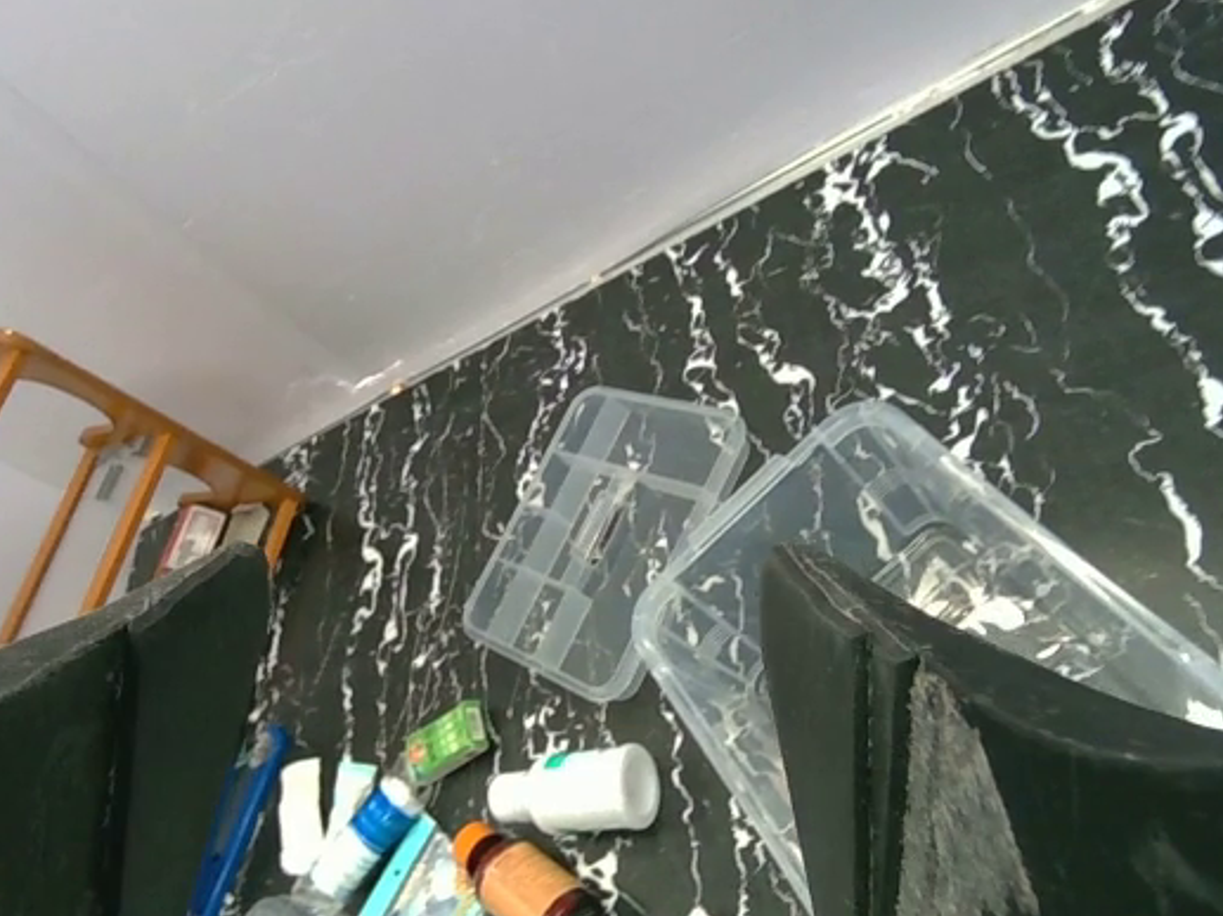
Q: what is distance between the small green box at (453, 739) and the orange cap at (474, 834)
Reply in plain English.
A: Roughly 7.3 cm.
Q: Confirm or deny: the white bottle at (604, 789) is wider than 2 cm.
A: yes
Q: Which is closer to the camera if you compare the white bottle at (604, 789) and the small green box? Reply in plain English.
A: The white bottle is closer.
